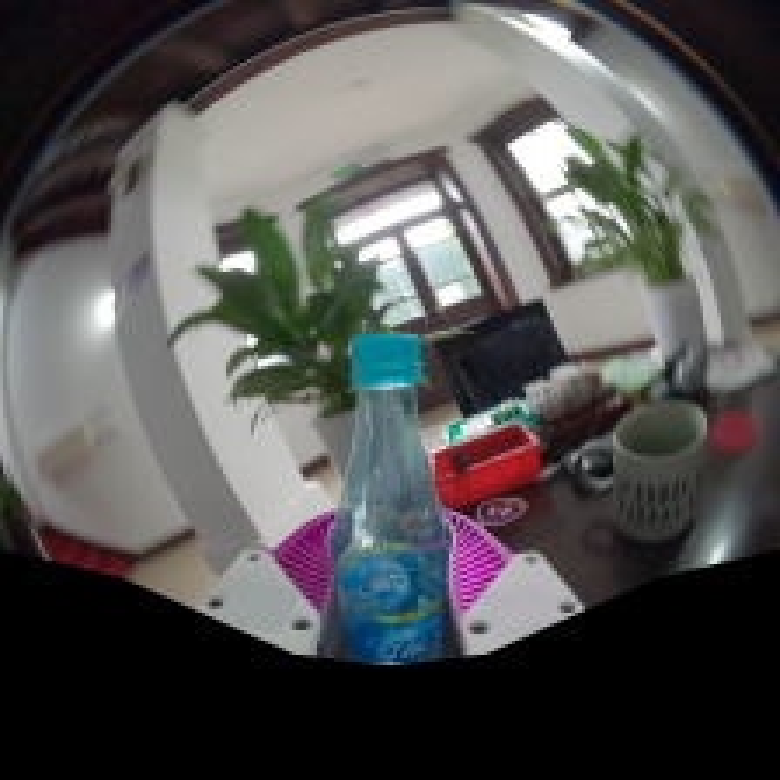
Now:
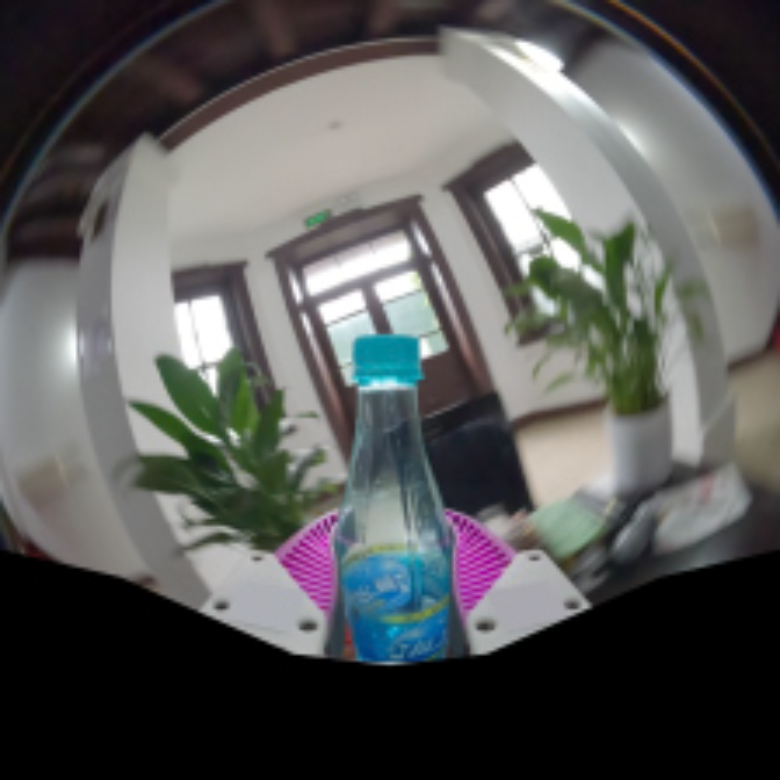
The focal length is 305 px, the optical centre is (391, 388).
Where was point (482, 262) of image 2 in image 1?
[512, 209]
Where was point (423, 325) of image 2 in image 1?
[455, 270]
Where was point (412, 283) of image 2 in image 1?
[443, 231]
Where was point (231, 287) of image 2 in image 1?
[264, 241]
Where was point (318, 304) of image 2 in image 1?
[351, 253]
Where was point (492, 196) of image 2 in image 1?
[516, 147]
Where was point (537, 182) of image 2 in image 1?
[559, 135]
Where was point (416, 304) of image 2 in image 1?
[448, 250]
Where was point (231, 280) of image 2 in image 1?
[264, 234]
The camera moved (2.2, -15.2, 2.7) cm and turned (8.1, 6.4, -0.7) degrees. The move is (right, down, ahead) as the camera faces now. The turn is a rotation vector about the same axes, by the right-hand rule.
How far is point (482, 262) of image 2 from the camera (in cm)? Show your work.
In image 1: (512, 209)
Lens distortion: too large to triangulate
Depth by eye ≈ 328.7 cm
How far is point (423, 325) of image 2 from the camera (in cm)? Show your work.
In image 1: (455, 270)
Lens distortion: too large to triangulate
Depth by eye ≈ 370.1 cm
